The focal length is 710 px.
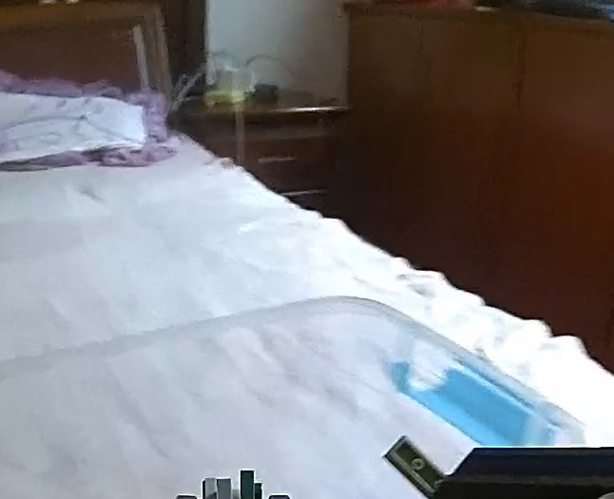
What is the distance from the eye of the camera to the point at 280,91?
194.9cm

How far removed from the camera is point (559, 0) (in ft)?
5.31

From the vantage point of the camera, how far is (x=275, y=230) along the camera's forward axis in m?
1.00

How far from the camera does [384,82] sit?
2025 millimetres

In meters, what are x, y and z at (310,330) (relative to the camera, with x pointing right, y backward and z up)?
(0.003, -0.681, -0.077)

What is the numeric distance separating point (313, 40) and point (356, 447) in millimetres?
1808

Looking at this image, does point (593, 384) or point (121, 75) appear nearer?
point (593, 384)

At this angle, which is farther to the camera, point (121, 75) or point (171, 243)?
point (121, 75)

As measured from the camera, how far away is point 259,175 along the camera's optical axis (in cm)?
179.0

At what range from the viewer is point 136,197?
1.16 metres

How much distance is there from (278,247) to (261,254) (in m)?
0.03

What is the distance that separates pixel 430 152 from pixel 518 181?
325 millimetres

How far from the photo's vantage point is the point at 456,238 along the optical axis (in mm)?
1802

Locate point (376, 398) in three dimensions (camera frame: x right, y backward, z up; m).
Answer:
(0.057, -0.561, -0.118)

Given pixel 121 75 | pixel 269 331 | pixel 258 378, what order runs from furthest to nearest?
pixel 121 75, pixel 269 331, pixel 258 378

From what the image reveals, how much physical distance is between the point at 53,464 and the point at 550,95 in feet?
4.47

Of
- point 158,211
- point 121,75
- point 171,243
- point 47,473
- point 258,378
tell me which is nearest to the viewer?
point 47,473

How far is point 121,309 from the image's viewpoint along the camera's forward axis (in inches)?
28.30

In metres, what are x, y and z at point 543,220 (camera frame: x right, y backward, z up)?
(0.536, -1.556, 0.076)

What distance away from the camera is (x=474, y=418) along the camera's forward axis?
1.123ft

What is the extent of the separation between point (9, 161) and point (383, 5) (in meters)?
1.15

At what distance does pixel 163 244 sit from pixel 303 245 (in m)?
0.18

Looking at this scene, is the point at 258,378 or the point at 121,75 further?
the point at 121,75
